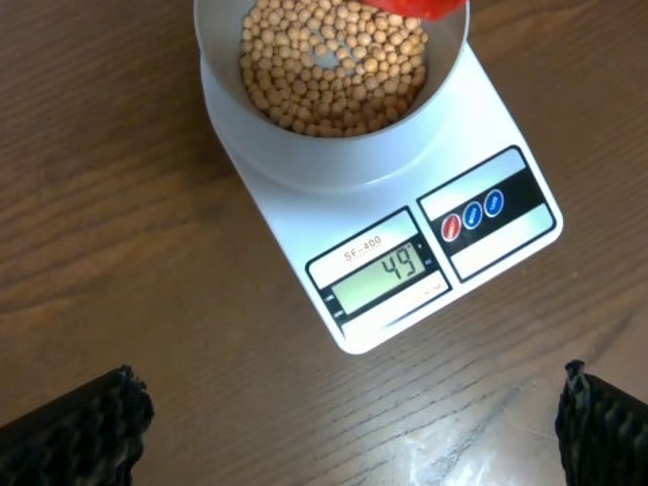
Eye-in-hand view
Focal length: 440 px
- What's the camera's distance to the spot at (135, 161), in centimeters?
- 27.5 cm
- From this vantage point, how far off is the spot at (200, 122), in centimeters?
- 27.5 cm
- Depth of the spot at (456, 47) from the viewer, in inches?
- 7.5 in
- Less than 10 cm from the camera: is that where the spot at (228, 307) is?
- No
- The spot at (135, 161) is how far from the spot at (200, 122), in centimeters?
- 4.6 cm
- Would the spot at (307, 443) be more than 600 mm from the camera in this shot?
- No
